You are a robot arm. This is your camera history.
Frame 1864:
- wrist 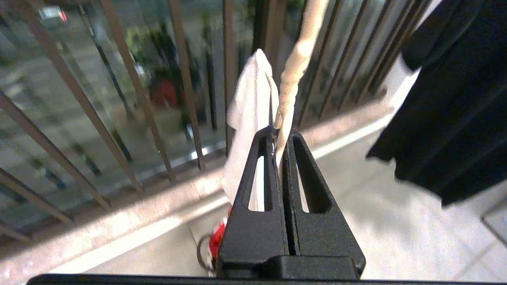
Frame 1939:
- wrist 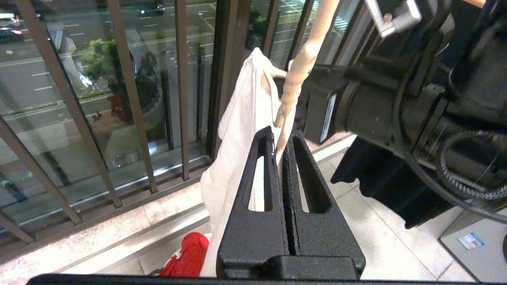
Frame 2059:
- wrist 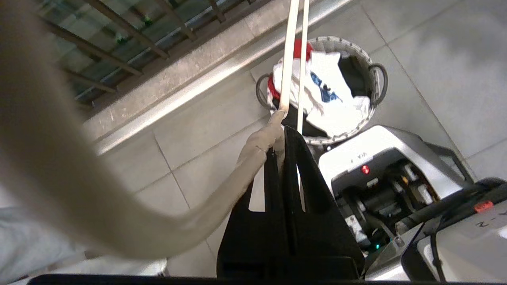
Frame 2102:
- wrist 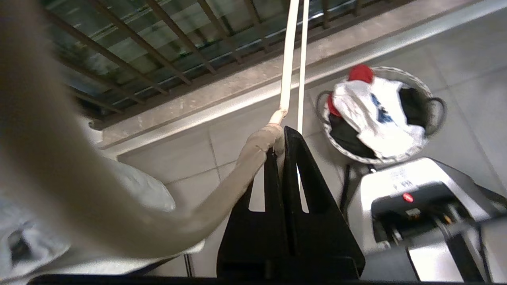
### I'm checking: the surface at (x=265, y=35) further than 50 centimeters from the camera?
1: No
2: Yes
2: Yes

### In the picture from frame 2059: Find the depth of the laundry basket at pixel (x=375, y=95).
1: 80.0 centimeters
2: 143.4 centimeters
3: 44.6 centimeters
1: 80.0 centimeters

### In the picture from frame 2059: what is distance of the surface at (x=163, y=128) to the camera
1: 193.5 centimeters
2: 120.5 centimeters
2: 120.5 centimeters

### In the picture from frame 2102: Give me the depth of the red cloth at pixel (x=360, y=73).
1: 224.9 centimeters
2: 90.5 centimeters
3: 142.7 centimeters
2: 90.5 centimeters

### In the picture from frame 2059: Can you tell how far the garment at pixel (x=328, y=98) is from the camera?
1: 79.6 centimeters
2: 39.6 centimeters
1: 79.6 centimeters

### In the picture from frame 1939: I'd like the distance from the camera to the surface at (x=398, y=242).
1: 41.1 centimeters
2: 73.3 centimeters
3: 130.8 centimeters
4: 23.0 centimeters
3: 130.8 centimeters

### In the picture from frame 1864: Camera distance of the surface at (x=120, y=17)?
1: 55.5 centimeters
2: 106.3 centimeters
1: 55.5 centimeters

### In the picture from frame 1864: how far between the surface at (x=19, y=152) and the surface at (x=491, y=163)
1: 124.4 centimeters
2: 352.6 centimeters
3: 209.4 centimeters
1: 124.4 centimeters

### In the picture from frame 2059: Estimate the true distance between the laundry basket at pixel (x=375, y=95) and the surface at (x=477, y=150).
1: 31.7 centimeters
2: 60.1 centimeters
2: 60.1 centimeters

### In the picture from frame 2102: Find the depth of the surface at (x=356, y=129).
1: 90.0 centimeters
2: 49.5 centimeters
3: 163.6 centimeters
1: 90.0 centimeters

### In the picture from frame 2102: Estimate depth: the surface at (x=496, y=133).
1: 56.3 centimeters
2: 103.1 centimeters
2: 103.1 centimeters

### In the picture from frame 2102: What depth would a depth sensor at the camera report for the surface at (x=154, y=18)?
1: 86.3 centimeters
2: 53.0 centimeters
1: 86.3 centimeters

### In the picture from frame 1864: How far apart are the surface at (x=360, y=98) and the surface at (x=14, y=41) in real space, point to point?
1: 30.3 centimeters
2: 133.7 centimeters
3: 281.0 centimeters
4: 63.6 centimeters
2: 133.7 centimeters

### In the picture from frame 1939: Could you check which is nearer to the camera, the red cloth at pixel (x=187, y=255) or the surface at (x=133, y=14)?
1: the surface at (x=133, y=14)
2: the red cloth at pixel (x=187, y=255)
1: the surface at (x=133, y=14)

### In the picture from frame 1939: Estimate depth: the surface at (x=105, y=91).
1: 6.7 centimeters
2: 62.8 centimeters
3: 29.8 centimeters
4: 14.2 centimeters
2: 62.8 centimeters

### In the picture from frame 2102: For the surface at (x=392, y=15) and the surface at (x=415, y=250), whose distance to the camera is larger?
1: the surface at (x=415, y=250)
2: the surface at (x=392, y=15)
2: the surface at (x=392, y=15)

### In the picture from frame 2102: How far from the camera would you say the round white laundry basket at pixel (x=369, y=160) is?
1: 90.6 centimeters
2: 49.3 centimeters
1: 90.6 centimeters

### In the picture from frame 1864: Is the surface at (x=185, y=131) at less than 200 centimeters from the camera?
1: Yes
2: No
1: Yes

